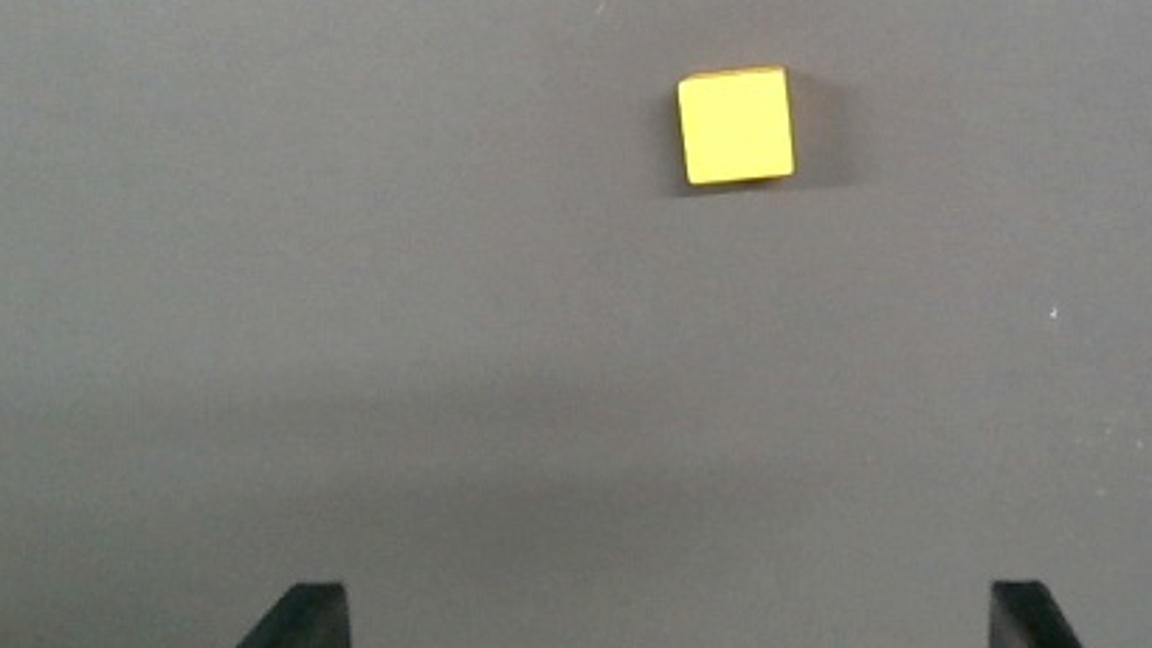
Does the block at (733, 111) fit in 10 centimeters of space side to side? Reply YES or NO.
YES
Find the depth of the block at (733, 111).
Its depth is about 51.7 centimeters.
